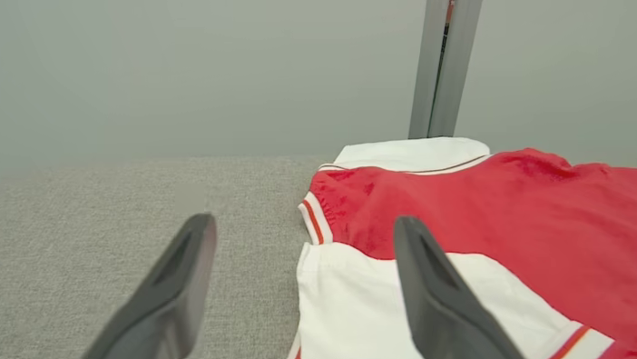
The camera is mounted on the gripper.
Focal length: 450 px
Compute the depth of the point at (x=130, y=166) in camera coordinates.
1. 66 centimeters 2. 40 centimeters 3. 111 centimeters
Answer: 2.
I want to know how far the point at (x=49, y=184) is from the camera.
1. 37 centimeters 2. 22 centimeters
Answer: 1.
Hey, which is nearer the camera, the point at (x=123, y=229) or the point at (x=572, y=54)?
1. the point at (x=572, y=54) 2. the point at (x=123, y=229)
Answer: 2.
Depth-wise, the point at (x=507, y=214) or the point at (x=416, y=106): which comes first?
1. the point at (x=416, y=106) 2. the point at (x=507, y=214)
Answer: 2.
